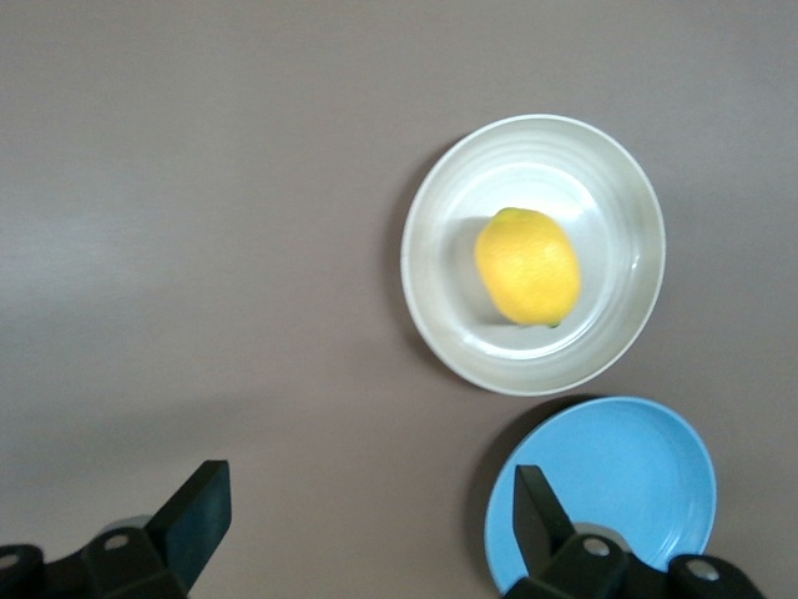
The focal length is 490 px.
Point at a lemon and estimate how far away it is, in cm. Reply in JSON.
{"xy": [528, 262], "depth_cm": 30.0}
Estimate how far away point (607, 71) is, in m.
0.359
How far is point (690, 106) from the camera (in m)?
0.374
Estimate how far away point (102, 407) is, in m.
0.327
